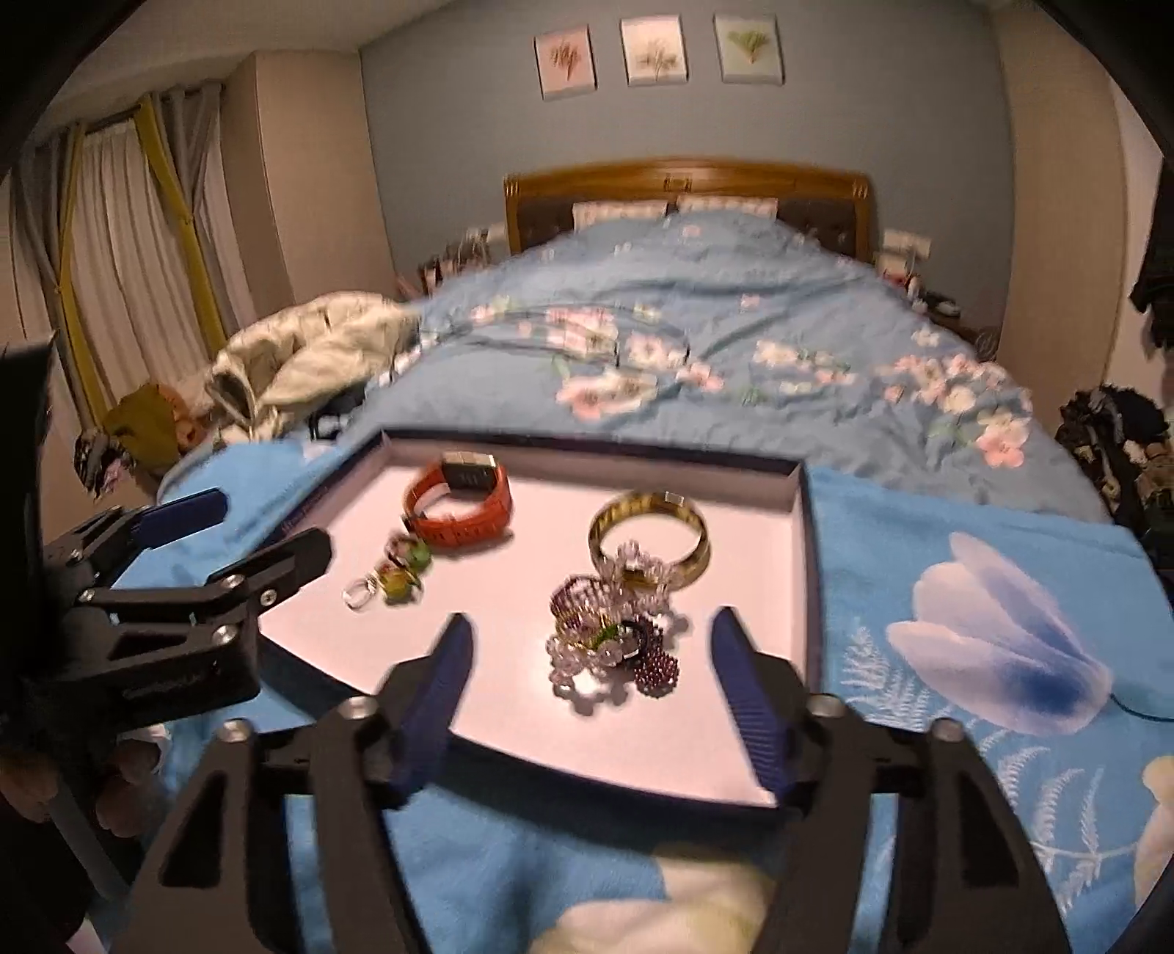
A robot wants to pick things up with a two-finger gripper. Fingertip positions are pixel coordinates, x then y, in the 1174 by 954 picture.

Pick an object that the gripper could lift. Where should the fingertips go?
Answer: [[396, 511], [528, 506]]

